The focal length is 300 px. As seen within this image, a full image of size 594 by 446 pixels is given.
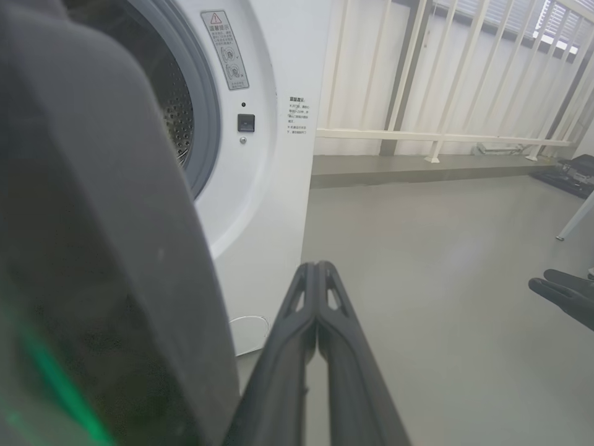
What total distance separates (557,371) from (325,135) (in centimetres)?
115.1

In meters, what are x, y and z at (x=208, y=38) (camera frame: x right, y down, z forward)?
(-0.093, -0.196, 0.324)

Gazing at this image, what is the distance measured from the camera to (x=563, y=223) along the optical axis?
128.8 centimetres

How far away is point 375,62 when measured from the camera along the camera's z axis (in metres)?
1.29

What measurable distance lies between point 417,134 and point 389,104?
9.12 inches

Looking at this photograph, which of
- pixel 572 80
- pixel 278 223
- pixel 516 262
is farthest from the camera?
pixel 572 80

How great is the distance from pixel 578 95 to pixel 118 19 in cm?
253.4

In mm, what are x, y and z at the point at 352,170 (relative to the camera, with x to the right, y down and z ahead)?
(269, -249, 1442)

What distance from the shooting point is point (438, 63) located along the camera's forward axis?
1312mm

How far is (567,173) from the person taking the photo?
1691 mm

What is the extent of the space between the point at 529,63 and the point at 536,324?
1.46 m

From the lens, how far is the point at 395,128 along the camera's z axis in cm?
148.6

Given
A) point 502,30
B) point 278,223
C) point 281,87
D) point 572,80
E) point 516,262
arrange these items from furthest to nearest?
point 572,80
point 502,30
point 516,262
point 278,223
point 281,87

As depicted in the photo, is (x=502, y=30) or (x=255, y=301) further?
(x=502, y=30)

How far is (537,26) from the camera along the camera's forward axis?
135.6 cm

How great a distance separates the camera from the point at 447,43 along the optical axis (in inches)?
49.98

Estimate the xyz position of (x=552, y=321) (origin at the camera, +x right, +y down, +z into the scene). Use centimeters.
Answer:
(69.6, 27.1, 76.4)

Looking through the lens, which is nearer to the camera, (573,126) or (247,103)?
(247,103)

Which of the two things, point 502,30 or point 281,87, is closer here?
point 281,87

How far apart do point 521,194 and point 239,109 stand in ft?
5.67

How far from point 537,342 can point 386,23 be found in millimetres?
1246

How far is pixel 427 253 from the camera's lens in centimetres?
100.9

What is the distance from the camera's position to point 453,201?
1375 millimetres
